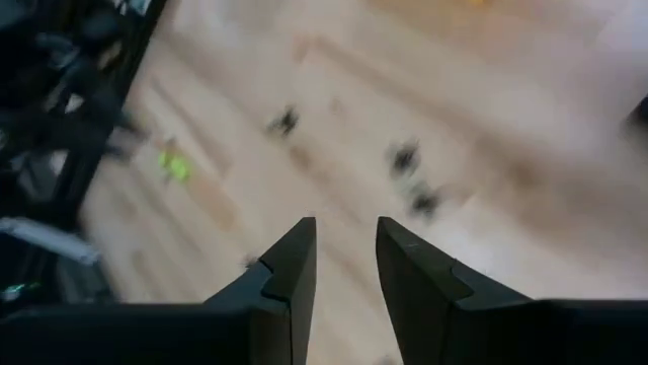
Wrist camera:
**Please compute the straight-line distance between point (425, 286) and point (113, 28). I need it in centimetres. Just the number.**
34.3

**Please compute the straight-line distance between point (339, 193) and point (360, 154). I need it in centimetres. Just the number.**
4.3

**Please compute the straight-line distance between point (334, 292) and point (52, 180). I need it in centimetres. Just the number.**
62.8

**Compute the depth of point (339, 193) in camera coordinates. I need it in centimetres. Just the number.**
32.6

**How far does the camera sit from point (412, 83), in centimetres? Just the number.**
29.2

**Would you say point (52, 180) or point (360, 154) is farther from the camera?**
point (52, 180)

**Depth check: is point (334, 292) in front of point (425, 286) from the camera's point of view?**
no

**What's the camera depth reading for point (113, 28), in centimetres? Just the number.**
29.2

